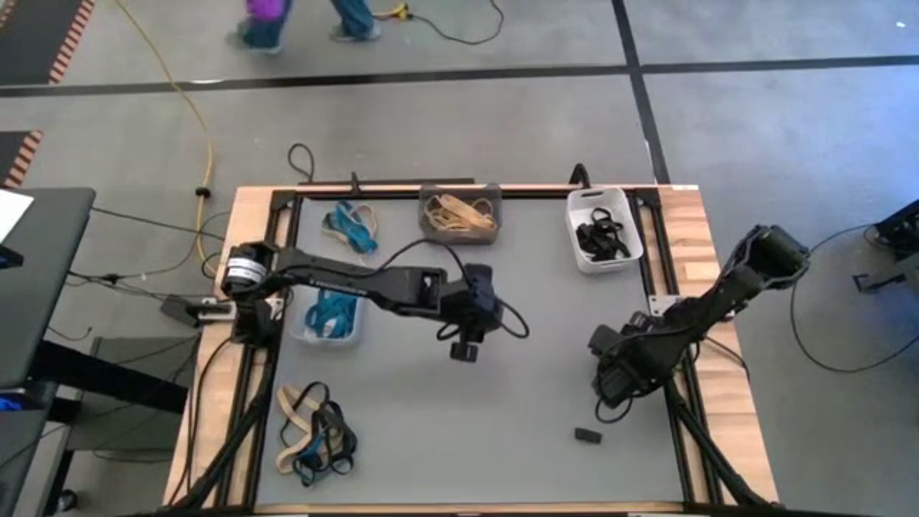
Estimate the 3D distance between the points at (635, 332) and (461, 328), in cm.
35.9
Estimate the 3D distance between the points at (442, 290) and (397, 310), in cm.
8.0
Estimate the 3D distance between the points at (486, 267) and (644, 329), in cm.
34.6
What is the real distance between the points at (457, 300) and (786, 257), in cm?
49.8
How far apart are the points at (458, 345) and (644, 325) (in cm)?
37.7
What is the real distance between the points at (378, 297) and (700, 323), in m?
0.501
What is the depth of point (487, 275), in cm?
86.3
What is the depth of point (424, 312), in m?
0.730
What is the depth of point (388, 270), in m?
0.729
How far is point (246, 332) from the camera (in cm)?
89.7
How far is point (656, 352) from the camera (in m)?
0.736
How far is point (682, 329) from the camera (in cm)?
71.9
